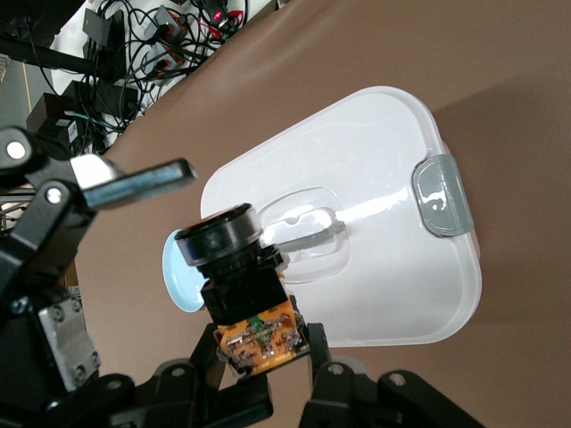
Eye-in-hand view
### Distance from camera to pixel column 41, row 311: does it exceed 8 cm?
Yes

### What depth would a depth sensor at the camera report for pixel column 189, row 280?
I'd say 75.4 cm.

### Report the depth value at pixel column 162, row 234.
About 81.2 cm from the camera.

### How far is pixel column 103, row 111 from where the picture was taken?
It's 94.8 cm away.

### please estimate depth for pixel column 71, row 208
Estimated at 14.3 cm.

